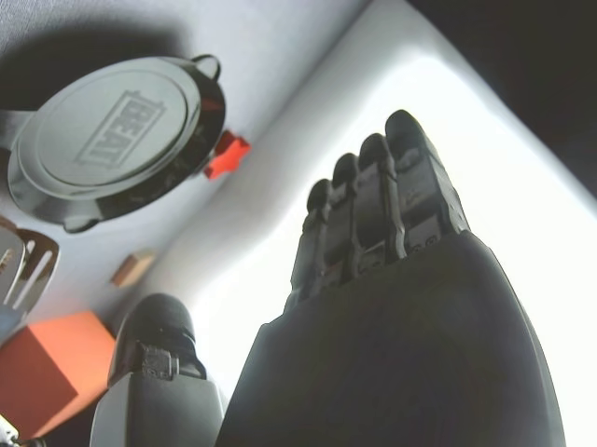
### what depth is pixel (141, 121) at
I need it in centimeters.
Approximately 22.9 cm.

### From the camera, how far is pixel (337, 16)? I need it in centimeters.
Maybe 31.1 cm.

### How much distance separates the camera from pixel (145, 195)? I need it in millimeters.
I'd estimate 282 mm.

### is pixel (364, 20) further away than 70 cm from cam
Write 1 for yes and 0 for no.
0

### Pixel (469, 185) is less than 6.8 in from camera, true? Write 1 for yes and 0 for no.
0

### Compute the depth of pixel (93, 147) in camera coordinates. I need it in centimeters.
Around 21.5 cm.

